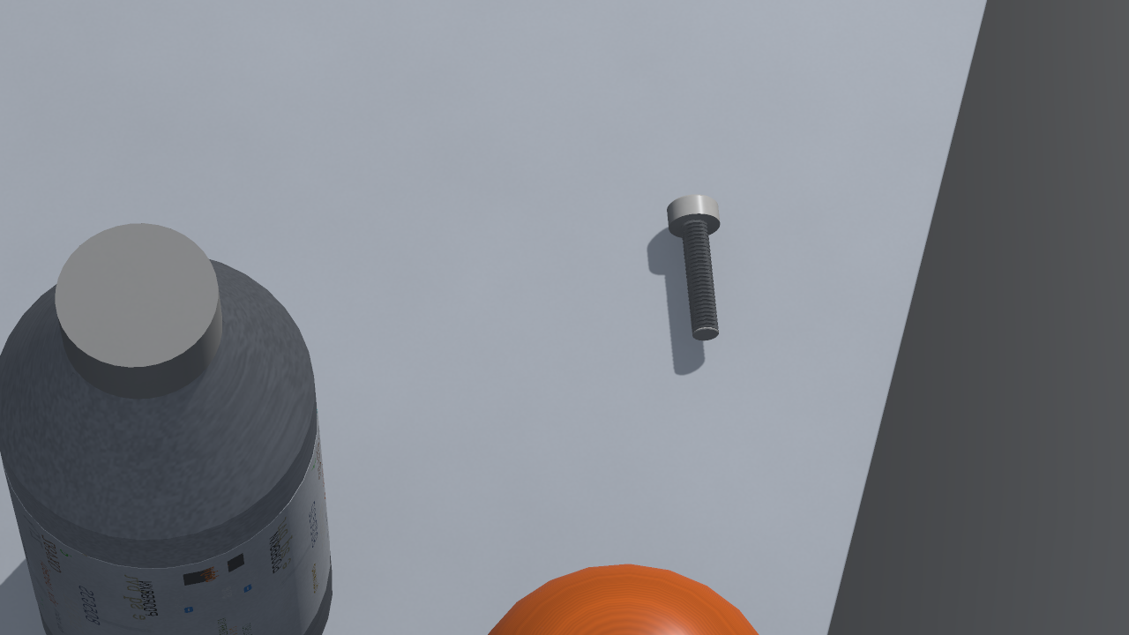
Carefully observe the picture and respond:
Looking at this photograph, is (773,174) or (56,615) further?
(773,174)

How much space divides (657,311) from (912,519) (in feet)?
0.24

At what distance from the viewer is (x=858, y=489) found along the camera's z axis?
90.7cm

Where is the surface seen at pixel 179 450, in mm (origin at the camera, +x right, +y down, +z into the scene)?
(-72, 25, 790)

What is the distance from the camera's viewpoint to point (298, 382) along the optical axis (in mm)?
810

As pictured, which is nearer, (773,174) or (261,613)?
(261,613)

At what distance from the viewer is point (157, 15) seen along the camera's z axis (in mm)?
960

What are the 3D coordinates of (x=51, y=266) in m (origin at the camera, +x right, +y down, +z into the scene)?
(-0.113, -0.011, 0.930)

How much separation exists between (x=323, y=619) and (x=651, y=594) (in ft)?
0.28

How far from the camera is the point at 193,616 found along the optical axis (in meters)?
0.83

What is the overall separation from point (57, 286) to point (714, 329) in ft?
0.61

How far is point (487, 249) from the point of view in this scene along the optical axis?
933 mm

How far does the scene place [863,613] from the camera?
89.3 centimetres

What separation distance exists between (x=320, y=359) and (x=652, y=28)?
4.40 inches

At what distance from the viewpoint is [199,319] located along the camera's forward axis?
77.5 cm

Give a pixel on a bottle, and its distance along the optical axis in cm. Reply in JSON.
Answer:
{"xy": [165, 447], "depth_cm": 79.0}

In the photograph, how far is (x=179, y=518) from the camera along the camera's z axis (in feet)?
2.62

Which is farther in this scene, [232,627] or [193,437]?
[232,627]
